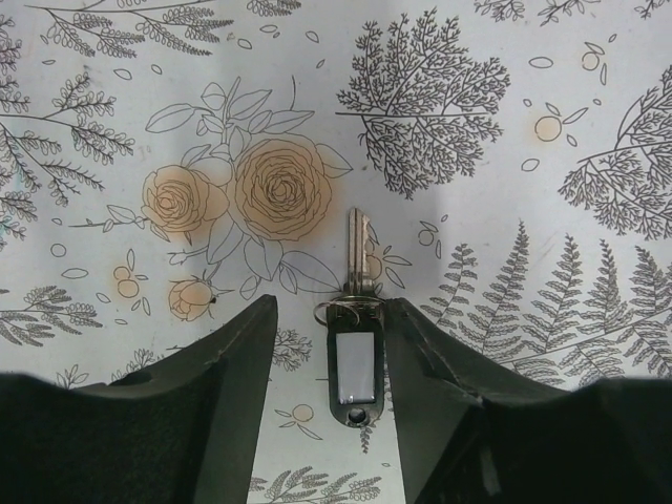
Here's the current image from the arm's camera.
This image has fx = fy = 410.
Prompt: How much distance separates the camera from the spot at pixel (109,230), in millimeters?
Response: 161

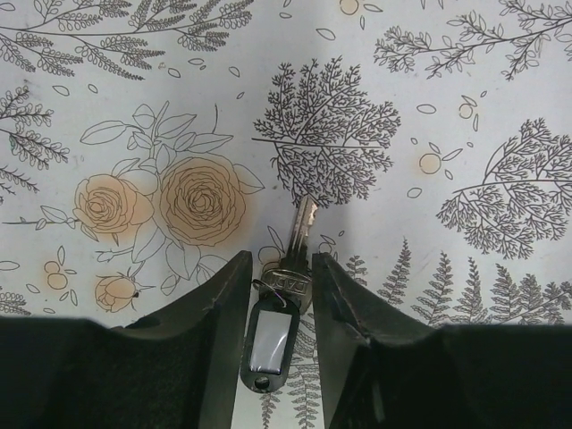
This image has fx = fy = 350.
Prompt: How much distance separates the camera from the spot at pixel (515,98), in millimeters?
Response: 143

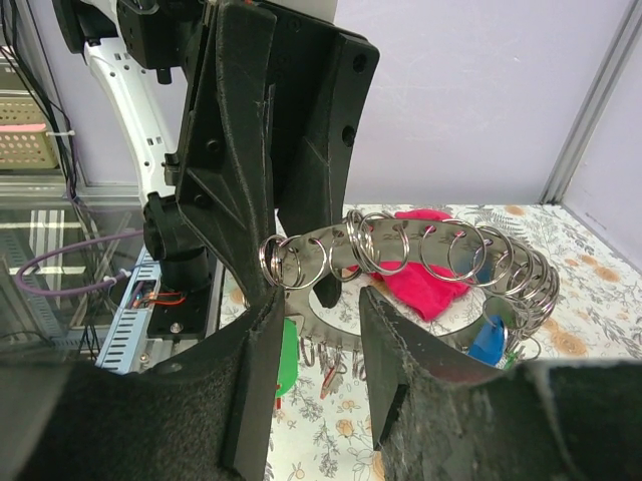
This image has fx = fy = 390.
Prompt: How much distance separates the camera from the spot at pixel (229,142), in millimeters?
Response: 156

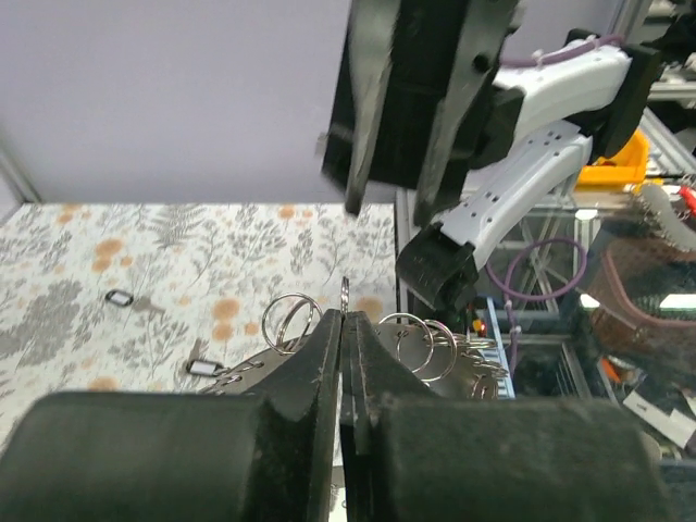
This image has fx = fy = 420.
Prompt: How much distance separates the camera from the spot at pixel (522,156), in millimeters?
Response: 483

